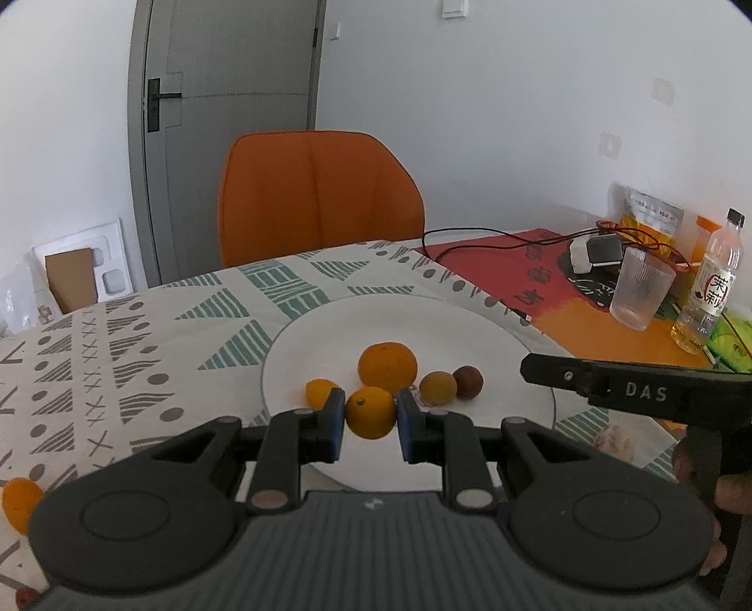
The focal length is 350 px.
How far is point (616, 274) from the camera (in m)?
0.574
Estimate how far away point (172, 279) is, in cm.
145.8
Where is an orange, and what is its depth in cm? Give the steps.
Position in the image: (371, 412)
Edges: (370, 386), (370, 439)
Size in pixels = 439 - 386 = 53 px
Real size: about 2.1 cm
Distance from the camera = focal length * real size / size in pixels = 350 * 2.1 / 53 = 13.9 cm
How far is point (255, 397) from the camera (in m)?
0.245
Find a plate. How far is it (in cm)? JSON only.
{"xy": [498, 329], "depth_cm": 29.4}
